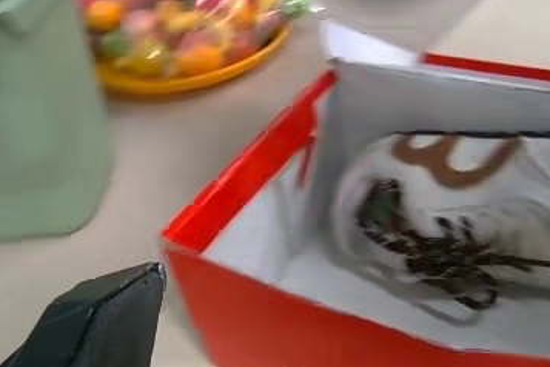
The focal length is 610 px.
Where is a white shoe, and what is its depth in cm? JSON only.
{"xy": [462, 215], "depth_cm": 26.6}
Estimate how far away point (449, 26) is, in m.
0.517
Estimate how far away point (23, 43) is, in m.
0.291
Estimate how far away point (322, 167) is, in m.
0.325
